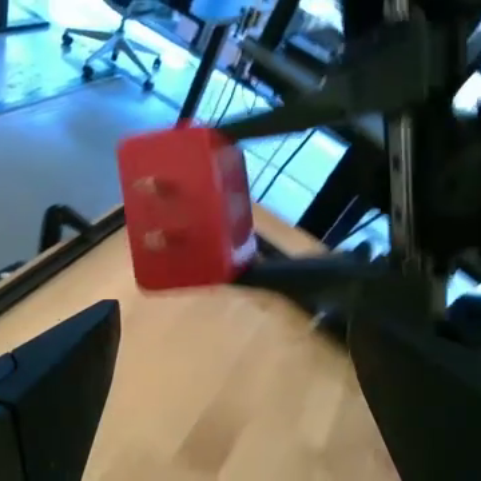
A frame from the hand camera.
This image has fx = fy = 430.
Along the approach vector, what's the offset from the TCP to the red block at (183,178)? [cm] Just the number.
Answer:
5.0
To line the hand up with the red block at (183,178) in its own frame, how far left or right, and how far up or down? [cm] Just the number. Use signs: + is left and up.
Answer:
(+1.3, +2.6)
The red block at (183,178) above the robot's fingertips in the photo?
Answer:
yes
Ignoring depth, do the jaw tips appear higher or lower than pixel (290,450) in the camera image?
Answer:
higher
